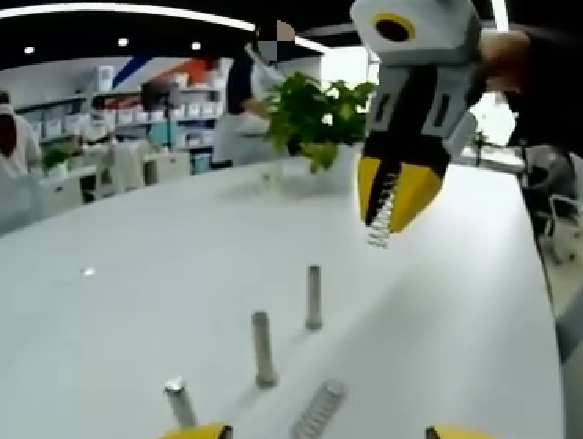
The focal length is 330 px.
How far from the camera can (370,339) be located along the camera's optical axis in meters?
0.27

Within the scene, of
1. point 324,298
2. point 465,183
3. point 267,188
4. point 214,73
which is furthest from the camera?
point 214,73

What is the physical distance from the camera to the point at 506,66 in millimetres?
207

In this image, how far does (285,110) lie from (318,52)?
5063 mm

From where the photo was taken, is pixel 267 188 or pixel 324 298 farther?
pixel 267 188

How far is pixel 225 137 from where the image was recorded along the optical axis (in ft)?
5.20

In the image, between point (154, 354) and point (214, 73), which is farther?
point (214, 73)

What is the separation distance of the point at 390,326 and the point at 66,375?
302 mm

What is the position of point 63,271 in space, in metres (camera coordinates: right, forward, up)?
(-0.373, 0.444, -0.064)

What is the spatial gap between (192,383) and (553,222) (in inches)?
151.15

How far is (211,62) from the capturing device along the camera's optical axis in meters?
4.76

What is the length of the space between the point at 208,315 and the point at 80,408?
0.16 m

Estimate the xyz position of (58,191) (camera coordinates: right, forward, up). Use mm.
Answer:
(-1856, 2180, 305)

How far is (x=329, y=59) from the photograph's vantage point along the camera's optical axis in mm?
5176

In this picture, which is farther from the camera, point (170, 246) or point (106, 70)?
point (106, 70)

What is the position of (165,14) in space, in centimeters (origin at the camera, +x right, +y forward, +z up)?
(-184.3, 382.9, 292.8)

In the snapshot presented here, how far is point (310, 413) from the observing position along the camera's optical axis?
191 millimetres

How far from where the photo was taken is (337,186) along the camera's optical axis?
2.857ft

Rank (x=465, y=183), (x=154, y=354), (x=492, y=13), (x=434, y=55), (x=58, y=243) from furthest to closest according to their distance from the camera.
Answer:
(x=492, y=13) > (x=465, y=183) > (x=58, y=243) > (x=154, y=354) > (x=434, y=55)

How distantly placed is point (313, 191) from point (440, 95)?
2.326 feet

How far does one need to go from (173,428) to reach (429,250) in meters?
0.42

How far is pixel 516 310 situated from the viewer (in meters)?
0.29

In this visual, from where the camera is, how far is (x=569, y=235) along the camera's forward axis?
9.268 feet
